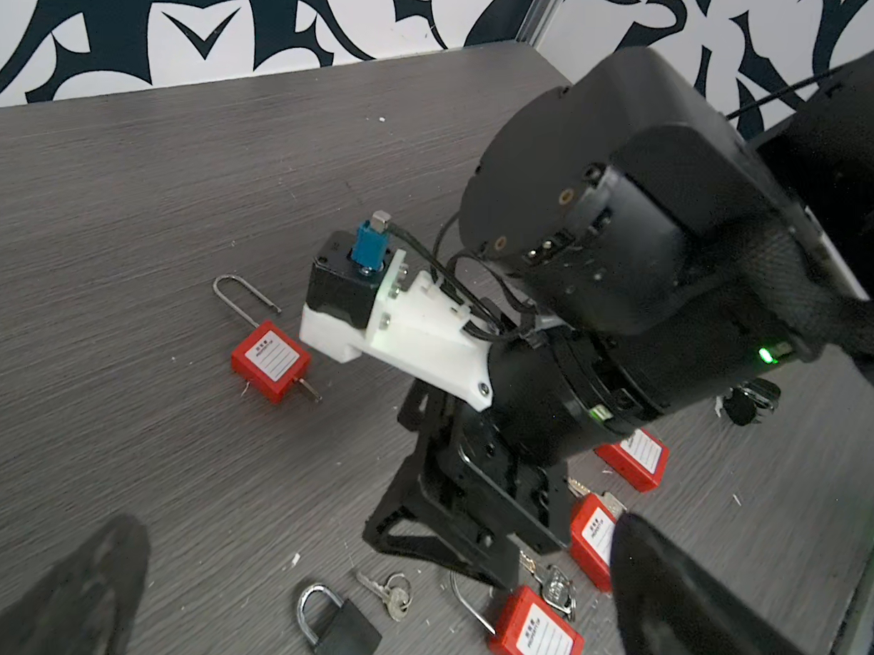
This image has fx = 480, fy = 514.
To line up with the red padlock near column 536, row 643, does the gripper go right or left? Right
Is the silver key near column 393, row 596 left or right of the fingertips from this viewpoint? Right
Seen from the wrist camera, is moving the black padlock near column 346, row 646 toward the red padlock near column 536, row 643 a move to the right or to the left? Right
